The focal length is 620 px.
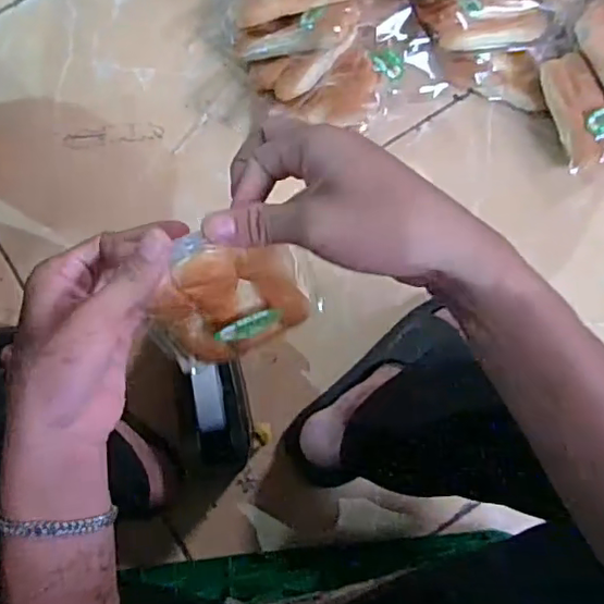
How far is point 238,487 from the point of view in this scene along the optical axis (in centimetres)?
70.5

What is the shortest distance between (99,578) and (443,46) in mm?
683

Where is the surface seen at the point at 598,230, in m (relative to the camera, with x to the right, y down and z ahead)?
(0.350, -0.086, 0.804)

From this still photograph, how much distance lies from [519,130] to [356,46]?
0.747 feet

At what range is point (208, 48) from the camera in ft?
2.488

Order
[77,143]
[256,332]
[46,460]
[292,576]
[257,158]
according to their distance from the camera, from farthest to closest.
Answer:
1. [77,143]
2. [292,576]
3. [256,332]
4. [257,158]
5. [46,460]

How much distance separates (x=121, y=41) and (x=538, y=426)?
2.154 feet

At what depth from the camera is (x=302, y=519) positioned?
2.333ft

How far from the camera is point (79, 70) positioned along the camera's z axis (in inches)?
29.06

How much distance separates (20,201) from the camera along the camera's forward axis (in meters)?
0.714

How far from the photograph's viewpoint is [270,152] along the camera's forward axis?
33.4 centimetres

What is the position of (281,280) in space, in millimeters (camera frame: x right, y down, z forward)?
(-15, -13, 391)

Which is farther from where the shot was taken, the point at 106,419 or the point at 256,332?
the point at 256,332

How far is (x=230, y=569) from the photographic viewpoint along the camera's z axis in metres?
0.657

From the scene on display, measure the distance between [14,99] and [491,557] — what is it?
2.288ft

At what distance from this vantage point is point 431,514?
73.0cm

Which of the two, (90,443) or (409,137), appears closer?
(90,443)

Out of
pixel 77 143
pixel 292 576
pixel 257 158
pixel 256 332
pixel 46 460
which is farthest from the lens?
pixel 77 143

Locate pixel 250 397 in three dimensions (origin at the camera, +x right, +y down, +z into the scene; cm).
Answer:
(-6.2, 11.1, 71.5)

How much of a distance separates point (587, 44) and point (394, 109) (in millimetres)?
229

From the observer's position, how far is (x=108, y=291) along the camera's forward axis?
0.307m

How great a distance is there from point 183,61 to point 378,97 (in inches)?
9.44

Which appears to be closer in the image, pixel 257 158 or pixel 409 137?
pixel 257 158
